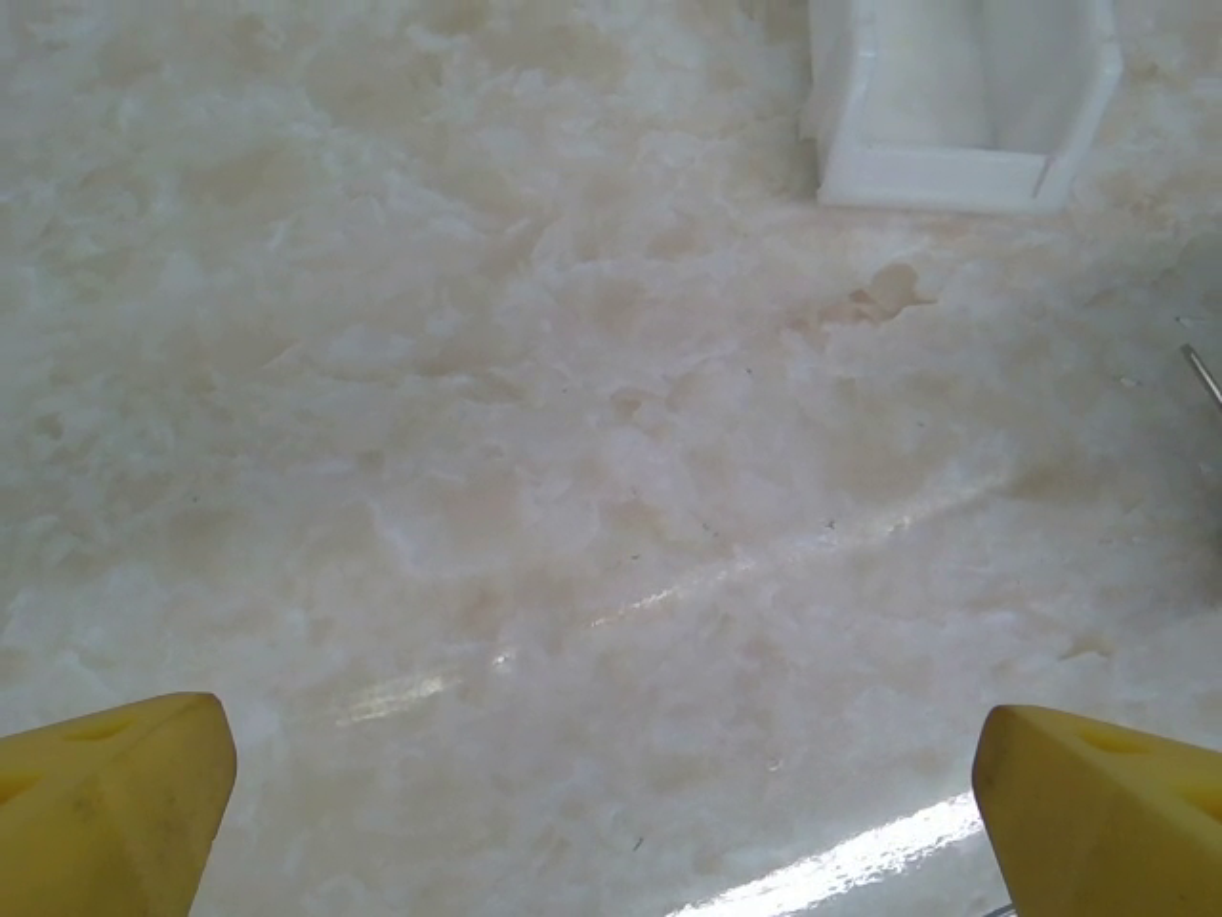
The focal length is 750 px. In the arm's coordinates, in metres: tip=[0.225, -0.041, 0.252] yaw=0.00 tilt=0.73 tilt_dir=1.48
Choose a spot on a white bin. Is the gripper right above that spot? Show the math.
White bin: at (965, 106)
Spot straight below the gripper: (557, 692)
Error right in the image ~ 0.218 m
Error up in the image ~ 0.309 m
Image right, in the arm's axes = (cos(yaw), sin(yaw)) = (cos(0.00), sin(0.00)) = (1.000, 0.000)
Image up, in the arm's axes = (-sin(yaw), cos(yaw)) = (0.000, 1.000)
Move = error right * image right + error up * image up = 0.218 * (1.000, 0.000) + 0.309 * (0.000, 1.000) = (0.218, 0.309) m
Goal = tip + move = (0.225, -0.041) + (0.218, 0.309) = (0.443, 0.268) m
Length of the move = sqrt(0.218**2 + 0.309**2) = 0.378 m
Lined up (within 0.02 m)? 0.378 >= 0.02, so no
